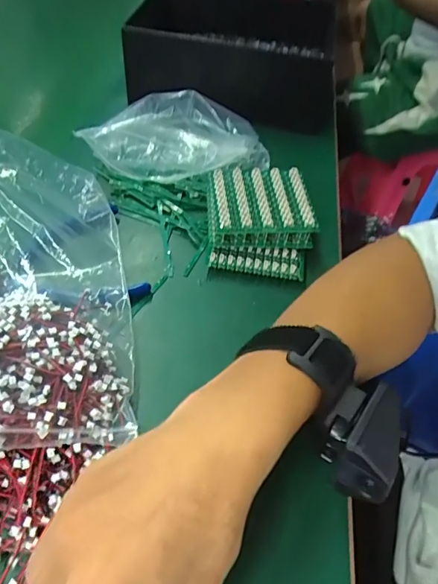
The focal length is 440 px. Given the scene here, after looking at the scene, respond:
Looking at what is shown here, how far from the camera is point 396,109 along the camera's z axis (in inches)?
48.11

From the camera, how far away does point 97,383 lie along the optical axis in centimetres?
28.1

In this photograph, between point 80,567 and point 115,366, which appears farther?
point 115,366

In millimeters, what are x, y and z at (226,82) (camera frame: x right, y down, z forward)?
(12, -341, 719)

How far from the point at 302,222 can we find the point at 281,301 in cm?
7.2

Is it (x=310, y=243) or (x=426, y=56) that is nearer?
(x=310, y=243)

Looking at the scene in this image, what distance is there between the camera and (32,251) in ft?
1.000

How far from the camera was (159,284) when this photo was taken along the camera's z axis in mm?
367

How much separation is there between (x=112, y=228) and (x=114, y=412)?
0.543 feet

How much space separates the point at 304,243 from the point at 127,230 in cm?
16.2

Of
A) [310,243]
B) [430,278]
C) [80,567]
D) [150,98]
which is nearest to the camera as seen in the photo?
[80,567]

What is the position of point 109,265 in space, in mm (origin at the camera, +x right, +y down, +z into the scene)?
(-88, -21, 355)

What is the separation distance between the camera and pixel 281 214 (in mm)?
387

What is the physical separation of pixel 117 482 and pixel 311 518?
125 millimetres

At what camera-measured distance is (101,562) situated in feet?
0.566

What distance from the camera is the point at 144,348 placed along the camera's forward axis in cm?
33.4

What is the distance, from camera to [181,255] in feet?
1.272

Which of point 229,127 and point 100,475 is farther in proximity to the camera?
point 229,127

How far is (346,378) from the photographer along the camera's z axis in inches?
9.36

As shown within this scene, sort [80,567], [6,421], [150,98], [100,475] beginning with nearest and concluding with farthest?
[80,567], [100,475], [6,421], [150,98]

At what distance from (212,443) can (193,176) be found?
298mm

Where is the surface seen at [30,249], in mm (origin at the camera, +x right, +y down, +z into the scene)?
(-130, -30, 305)

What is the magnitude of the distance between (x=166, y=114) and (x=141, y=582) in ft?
1.278
